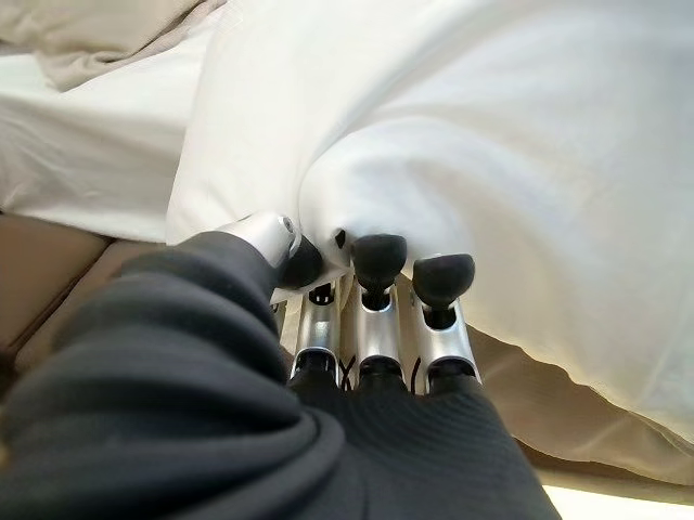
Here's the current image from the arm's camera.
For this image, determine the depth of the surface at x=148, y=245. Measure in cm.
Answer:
43.1 cm.
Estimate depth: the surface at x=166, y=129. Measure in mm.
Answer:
355 mm.
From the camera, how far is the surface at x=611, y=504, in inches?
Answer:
12.0 in.
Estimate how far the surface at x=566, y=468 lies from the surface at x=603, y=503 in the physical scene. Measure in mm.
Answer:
57 mm.
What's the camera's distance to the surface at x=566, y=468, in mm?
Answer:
296 mm.
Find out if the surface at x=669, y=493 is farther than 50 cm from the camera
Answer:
No.
